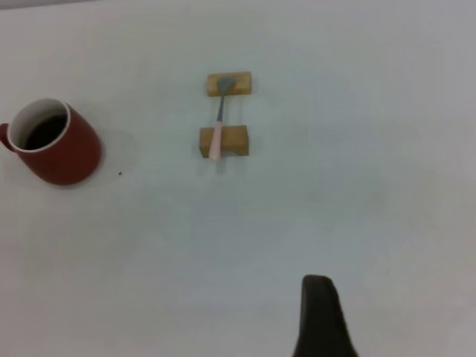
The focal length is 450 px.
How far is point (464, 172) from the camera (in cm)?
55.2
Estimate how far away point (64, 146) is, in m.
0.549
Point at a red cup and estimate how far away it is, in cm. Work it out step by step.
Pixel: (70, 158)
Opposite edges: (29, 167), (78, 114)
Size in pixels = √((78 − 29)² + (167 − 114)²) = 72 px
True size ≈ 8.8 cm
Depth = focal length × true size ÷ size in pixels = 450 × 8.8 ÷ 72 = 55.0 cm
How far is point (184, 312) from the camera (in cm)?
51.2
